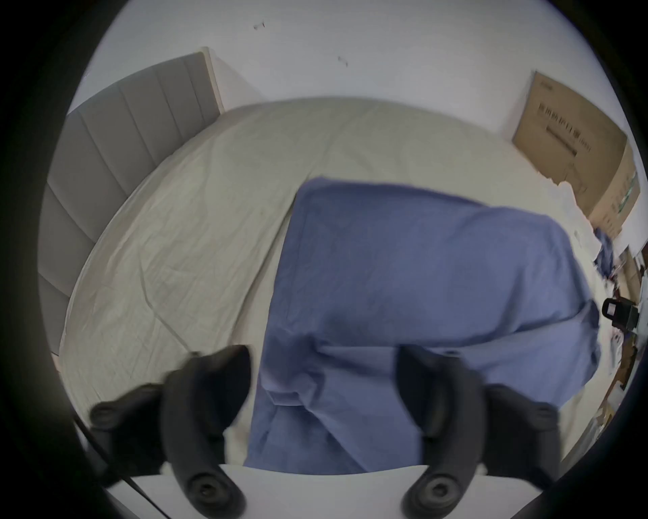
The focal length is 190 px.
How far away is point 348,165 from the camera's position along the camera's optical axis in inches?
11.12

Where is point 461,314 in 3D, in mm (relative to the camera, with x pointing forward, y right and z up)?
(157, 138, -55)

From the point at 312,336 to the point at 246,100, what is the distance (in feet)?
3.348

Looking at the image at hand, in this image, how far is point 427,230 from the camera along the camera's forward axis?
0.690 feet

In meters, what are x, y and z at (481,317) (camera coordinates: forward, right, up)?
(0.152, 0.165, -0.061)

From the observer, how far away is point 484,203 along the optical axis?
0.786ft

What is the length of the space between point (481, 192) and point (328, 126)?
360 millimetres

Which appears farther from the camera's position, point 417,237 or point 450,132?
point 450,132

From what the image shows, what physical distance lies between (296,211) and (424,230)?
0.525ft

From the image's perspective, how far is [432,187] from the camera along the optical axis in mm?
255

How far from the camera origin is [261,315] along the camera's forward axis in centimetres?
16.5

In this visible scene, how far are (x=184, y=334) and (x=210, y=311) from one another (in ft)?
0.133

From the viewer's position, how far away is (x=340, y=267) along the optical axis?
18.9cm

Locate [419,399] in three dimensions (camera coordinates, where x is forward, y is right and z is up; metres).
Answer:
(0.065, 0.043, -0.064)

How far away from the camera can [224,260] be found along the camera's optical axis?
7.75 inches

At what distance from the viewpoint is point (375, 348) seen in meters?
0.148

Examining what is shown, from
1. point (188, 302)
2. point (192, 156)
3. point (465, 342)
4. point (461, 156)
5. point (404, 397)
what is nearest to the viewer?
point (404, 397)

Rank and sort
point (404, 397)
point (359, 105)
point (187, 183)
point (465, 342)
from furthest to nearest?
point (359, 105) > point (187, 183) > point (465, 342) > point (404, 397)

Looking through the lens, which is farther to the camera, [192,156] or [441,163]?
[192,156]

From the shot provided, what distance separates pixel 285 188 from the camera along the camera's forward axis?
0.256 m

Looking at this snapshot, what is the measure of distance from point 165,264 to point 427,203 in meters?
0.367

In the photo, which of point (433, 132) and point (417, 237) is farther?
point (433, 132)

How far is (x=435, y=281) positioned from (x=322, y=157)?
261mm
